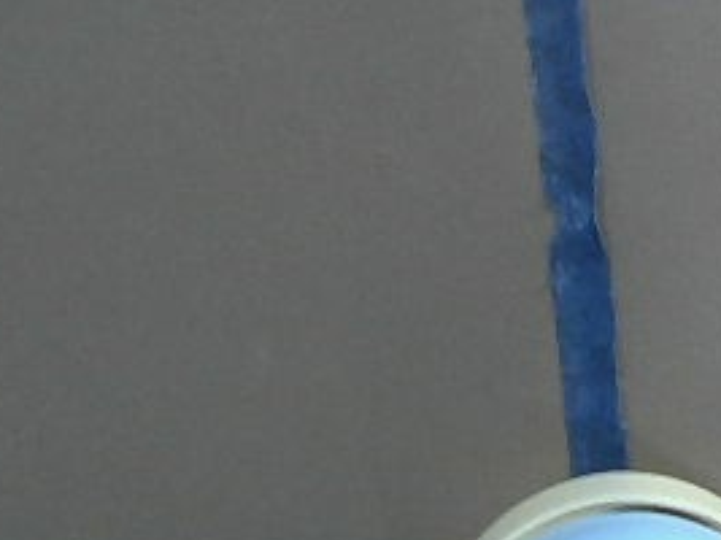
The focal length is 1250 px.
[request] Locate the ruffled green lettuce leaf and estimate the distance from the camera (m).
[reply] I can't answer that: there isn't a ruffled green lettuce leaf in the photo.
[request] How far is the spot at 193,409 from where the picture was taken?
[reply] Maybe 0.215 meters.
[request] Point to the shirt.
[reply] No shirt in view, so I can't say.
